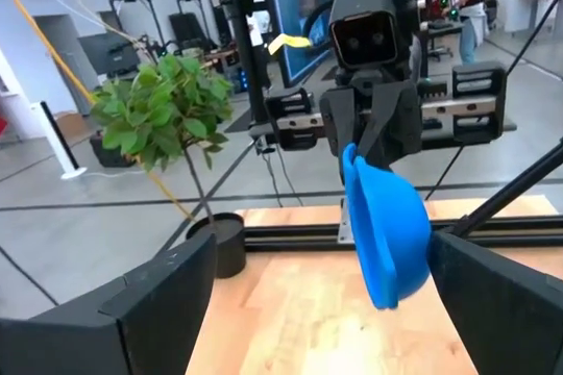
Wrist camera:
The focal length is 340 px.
Compared with the jaws, is the blue cup on the left or the right?
Answer:
Right.
